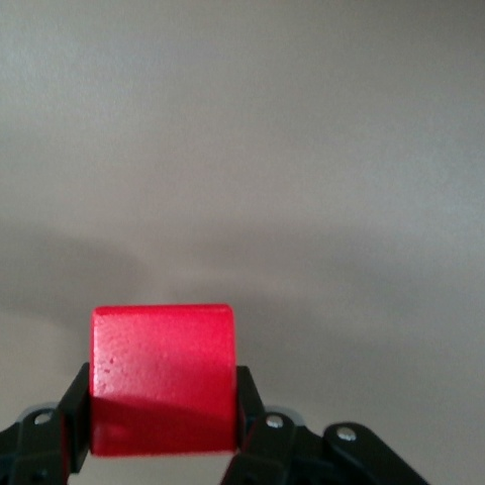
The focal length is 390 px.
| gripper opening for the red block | 5.1 cm |
